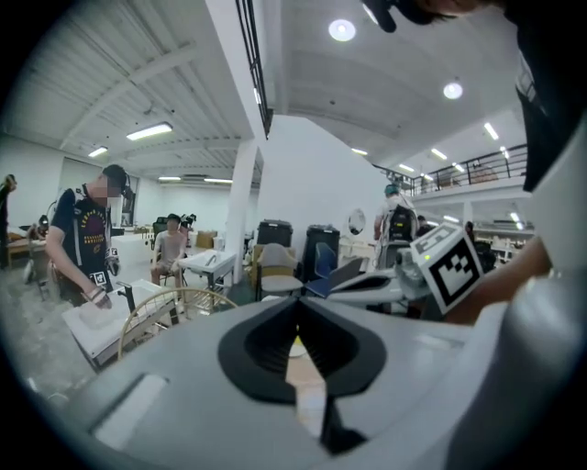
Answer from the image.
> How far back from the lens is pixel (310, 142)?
2.90 m
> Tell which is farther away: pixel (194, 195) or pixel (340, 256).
pixel (194, 195)
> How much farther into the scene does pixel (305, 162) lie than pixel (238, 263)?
0.87 m
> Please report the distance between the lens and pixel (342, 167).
2.98 m
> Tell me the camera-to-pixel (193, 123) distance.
1.69 m
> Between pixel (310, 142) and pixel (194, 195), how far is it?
4.57 m
